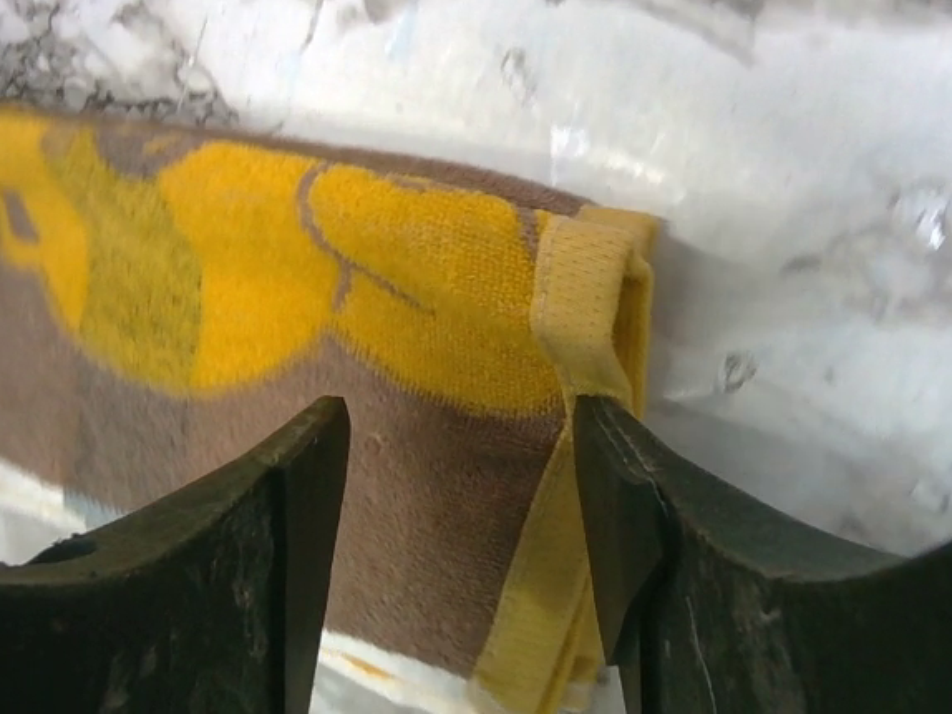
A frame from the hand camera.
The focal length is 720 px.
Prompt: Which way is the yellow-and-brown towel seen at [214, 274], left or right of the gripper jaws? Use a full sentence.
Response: Horizontally, the yellow-and-brown towel seen at [214, 274] is offset from the gripper to the left.

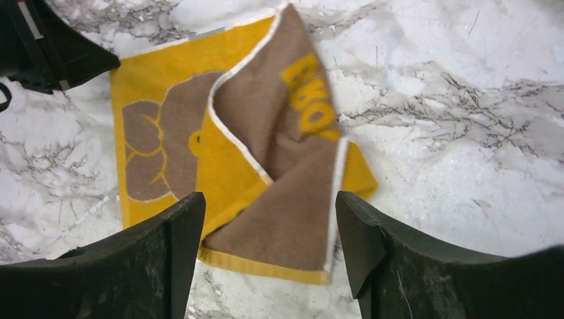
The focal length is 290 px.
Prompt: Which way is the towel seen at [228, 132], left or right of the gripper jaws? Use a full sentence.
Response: Horizontally, the towel seen at [228, 132] is offset from the gripper to the left.

